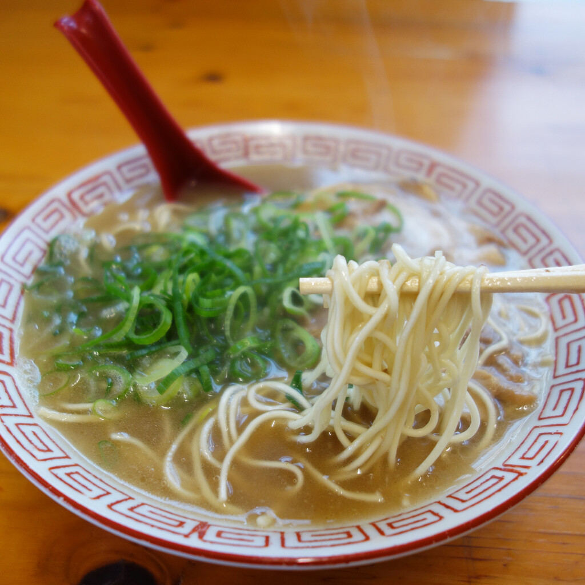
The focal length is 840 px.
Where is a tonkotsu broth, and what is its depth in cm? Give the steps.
Location: (273, 437)
Endpoints: (56, 425), (544, 331)
Size in pixels = √((544 - 56)² + (425 - 331)²) = 497 px
Physical size ≈ 16.7 cm
Depth = focal length · physical size / size in pixels = 840 · 16.7 / 497 = 28.2 cm
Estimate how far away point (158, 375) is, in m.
0.285
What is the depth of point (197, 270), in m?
0.312
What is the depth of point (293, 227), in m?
0.342
